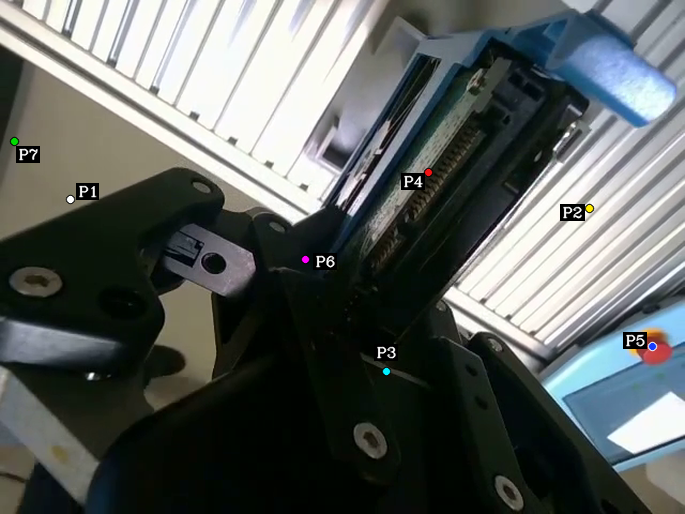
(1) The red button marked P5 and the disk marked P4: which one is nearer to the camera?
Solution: The disk
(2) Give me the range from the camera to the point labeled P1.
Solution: 134.2cm
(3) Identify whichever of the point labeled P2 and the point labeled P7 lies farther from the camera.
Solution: The point labeled P7
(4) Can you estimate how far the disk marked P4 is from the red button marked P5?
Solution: 46.4cm
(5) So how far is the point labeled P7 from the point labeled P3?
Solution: 158.7cm
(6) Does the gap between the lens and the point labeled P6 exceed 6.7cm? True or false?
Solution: True
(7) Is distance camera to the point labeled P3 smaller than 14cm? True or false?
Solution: True
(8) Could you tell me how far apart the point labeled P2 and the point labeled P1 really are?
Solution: 145.9cm
